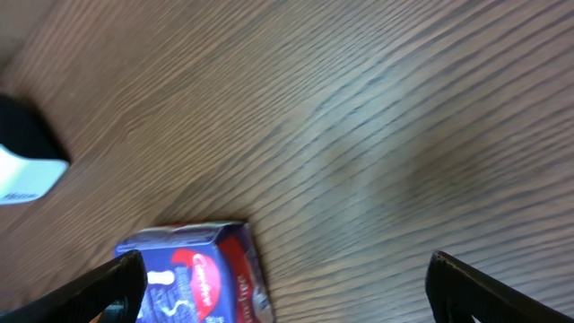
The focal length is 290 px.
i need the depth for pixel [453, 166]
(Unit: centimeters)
20.4 cm

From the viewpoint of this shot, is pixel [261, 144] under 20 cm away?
No

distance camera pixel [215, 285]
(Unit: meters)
0.221 m

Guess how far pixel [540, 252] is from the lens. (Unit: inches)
7.6 in

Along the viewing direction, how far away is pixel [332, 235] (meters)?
0.242 m

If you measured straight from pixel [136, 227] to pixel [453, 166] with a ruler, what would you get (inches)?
12.3 in

